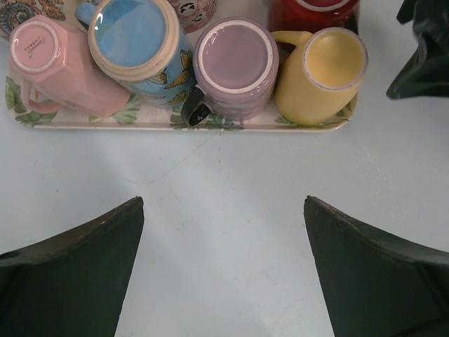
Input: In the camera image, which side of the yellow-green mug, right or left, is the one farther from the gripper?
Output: right
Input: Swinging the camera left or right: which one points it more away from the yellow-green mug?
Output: left
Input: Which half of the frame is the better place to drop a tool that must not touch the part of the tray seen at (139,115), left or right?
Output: right
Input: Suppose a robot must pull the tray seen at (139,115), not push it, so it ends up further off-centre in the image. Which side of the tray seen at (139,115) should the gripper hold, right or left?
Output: left
